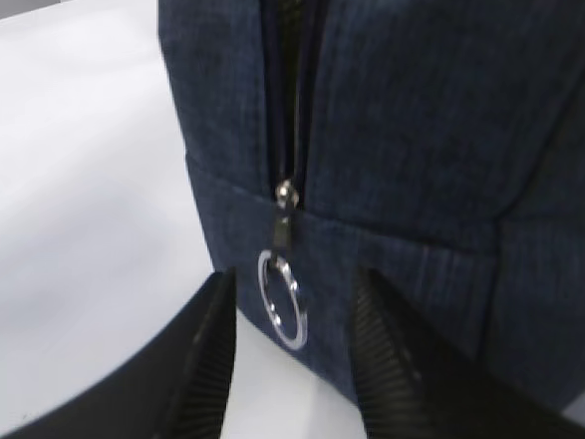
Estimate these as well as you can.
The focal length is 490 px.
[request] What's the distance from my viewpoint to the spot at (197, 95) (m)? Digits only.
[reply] 0.137
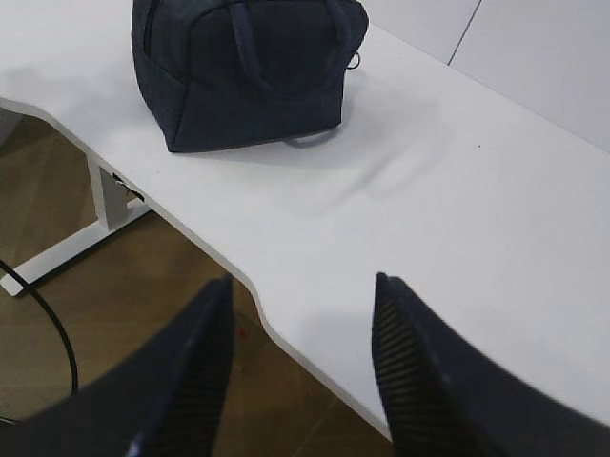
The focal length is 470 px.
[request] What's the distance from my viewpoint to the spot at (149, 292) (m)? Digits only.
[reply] 1.333
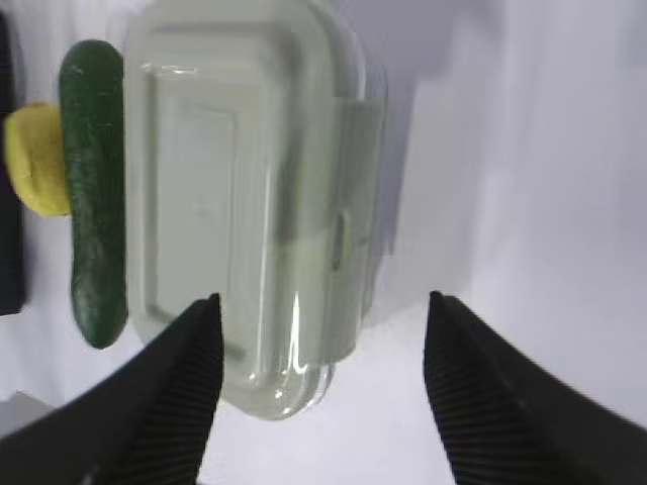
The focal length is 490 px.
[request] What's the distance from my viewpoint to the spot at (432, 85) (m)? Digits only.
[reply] 0.178
